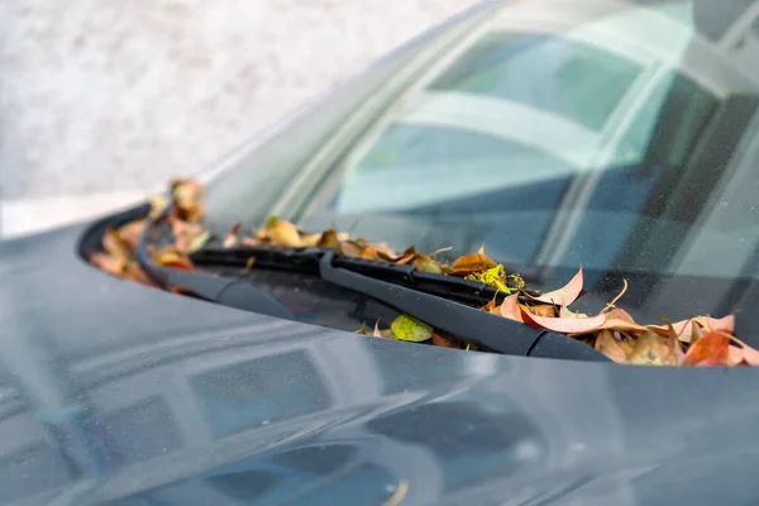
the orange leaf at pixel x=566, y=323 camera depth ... 1.34 m
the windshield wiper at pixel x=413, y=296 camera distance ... 1.47 m
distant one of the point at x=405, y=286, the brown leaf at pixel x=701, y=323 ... the point at x=405, y=286
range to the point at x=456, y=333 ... 1.39 m
